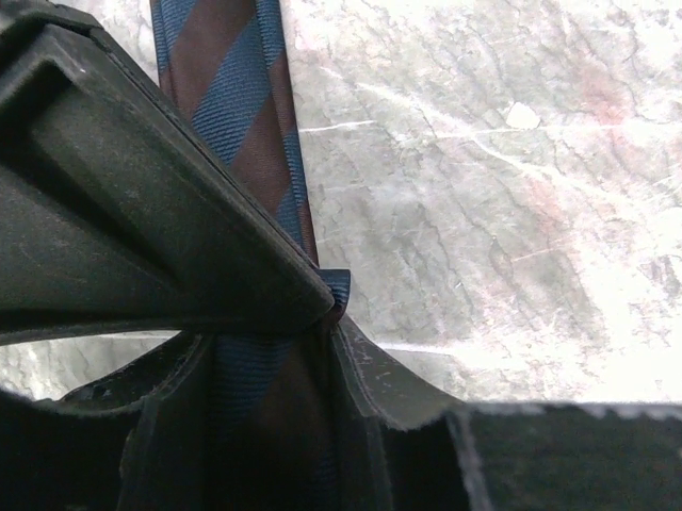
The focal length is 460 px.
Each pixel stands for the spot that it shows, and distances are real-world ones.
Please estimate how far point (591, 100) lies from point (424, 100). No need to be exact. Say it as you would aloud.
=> five centimetres
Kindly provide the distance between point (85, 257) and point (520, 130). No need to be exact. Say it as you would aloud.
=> fourteen centimetres
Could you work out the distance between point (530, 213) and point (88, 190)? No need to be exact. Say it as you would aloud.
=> thirteen centimetres
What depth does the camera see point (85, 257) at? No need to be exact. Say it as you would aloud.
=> nine centimetres
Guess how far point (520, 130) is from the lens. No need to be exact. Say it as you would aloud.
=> sixteen centimetres
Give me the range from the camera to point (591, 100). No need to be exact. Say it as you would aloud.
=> sixteen centimetres
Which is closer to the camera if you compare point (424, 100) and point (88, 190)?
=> point (88, 190)
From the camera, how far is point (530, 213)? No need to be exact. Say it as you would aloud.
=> fifteen centimetres
